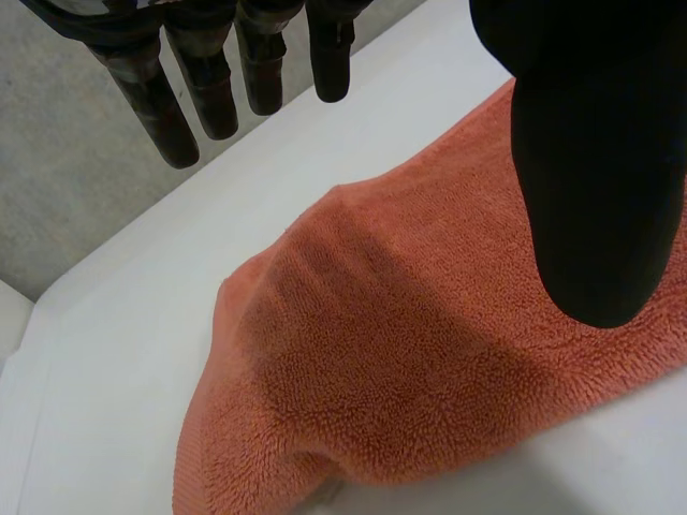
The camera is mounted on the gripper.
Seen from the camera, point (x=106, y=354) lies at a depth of 355 mm.
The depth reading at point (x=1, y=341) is 482 mm.
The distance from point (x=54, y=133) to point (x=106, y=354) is 366 mm.
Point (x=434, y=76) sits 434 mm from the camera.
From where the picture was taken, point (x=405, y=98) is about 432 mm away.
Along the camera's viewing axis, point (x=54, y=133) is 553 mm out.
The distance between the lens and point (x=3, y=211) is 561 mm.
